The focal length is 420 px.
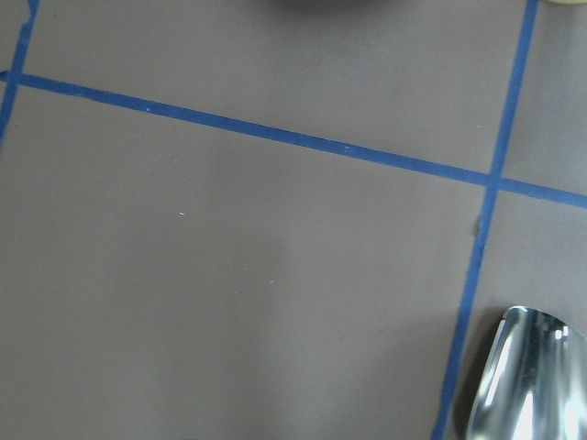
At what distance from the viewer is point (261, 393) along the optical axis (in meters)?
0.339

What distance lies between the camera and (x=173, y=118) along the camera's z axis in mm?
343

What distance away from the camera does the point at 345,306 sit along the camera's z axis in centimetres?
34.1

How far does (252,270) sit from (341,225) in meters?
0.081

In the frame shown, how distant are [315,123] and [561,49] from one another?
0.212 metres

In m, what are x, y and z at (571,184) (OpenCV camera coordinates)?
(0.226, -0.028, 0.345)

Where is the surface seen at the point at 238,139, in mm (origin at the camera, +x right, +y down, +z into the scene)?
(-46, -64, 343)

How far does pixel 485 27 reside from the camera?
0.347 metres

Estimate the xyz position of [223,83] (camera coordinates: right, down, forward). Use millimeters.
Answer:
(-58, -109, 344)

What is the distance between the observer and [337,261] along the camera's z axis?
0.342m

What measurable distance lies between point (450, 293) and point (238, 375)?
0.600 feet

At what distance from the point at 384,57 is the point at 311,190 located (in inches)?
4.89

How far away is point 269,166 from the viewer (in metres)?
0.343

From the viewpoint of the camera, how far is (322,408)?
0.339 metres

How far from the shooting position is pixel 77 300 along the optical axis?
13.35 inches

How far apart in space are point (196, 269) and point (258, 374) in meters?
0.097

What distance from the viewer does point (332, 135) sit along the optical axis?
13.54 inches

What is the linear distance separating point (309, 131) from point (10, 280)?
26.8 cm
